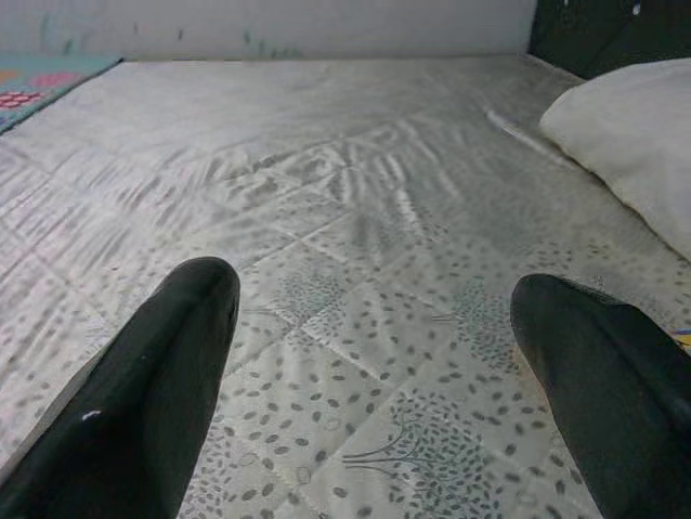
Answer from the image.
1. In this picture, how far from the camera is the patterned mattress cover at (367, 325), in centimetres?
38.2 centimetres.
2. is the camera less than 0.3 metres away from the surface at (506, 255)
No.
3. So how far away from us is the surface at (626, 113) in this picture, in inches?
22.5 inches.
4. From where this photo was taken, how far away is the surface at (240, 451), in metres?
0.288 metres.
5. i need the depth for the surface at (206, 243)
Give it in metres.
0.490 metres.
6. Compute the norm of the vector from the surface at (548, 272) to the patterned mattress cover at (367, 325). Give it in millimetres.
205 millimetres.
